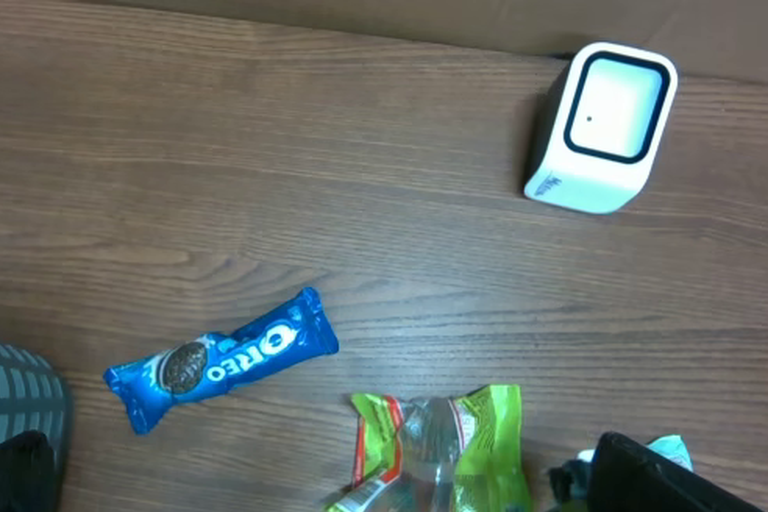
wrist camera: gripper needs up or down to point at the packet at (439, 489)?
Answer: down
Q: Based on the wrist camera image, which vertical direction must the end effector shift to point directly at the small barcode at (355, 501)?
Answer: down
How far must I push the gripper forward so the fingertips line up with the small barcode at (355, 501)?
Answer: 0.210 meters
Tool tip moves 0.5 meters along its heading. Still short of the packet at (439, 489) afterwards? True or false?
Answer: false
Before grasping the small barcode at (355, 501), does the gripper need to go left? True or false?
Answer: false
quick check: the packet at (439, 489) left or right of the tool tip
Answer: right
